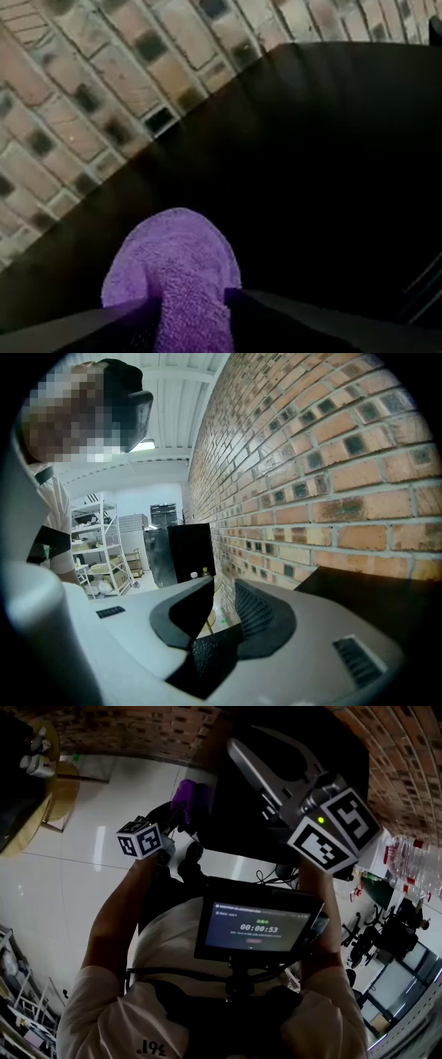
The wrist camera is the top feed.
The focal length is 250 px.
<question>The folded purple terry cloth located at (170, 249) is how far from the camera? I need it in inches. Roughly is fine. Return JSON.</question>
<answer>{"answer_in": 4}</answer>
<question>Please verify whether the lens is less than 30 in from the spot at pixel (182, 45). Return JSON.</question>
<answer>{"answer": true}</answer>
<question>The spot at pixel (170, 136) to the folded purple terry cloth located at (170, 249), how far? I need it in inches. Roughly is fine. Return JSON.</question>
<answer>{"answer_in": 12}</answer>
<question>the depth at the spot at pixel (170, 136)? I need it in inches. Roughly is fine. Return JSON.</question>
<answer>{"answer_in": 15}</answer>
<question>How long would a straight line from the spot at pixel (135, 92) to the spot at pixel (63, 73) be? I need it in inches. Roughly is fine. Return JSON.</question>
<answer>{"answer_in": 5}</answer>
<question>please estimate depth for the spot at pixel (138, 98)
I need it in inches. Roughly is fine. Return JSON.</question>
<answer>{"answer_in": 14}</answer>
